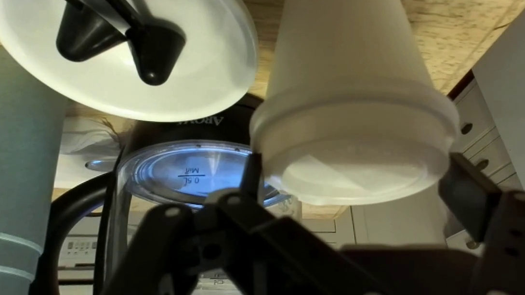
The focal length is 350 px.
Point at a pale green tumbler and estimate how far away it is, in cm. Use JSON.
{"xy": [16, 155], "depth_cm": 21.5}
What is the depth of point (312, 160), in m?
0.131
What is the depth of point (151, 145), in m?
0.264
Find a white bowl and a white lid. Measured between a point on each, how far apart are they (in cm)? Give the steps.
White bowl: pixel (208, 59), depth ≈ 24.7 cm
White lid: pixel (358, 136), depth ≈ 12.1 cm
Gap in the image plane ≈ 9.4 cm
Depth gap = 24.7 − 12.1 = 12.6 cm
Distance = √(gap in the image plane² + depth gap²) = √(9.4² + 12.6²) = 15.7 cm
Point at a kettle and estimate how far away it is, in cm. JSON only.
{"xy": [193, 174], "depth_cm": 29.7}
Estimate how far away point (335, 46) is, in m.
0.143
